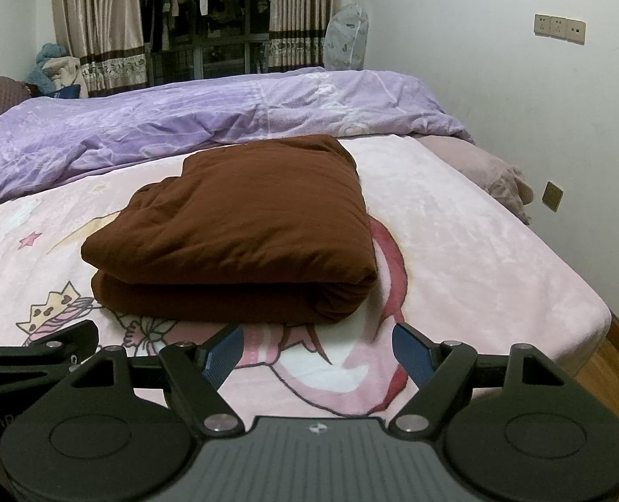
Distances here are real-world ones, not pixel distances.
Distance from pixel (x=101, y=249) to pixel (x=352, y=137)? Answer in a sentence.

The estimated distance from pixel (x=101, y=249) to pixel (x=352, y=137) is 59.3 cm.

Depth to pixel (x=488, y=220), please. Answer in a sentence.

Seen from the camera, pixel (x=488, y=220) lies at a depth of 41.6 cm.

what is distance between pixel (x=488, y=220) and pixel (x=533, y=94)
Answer in a sentence.

As the crow flies, pixel (x=488, y=220) to pixel (x=533, y=94) is 93.6 cm.

How distant is pixel (x=340, y=23) from pixel (x=491, y=49)? Answer in a sentence.

In the real scene, pixel (x=491, y=49) and pixel (x=340, y=23) are separated by 146.3 cm, point to point.

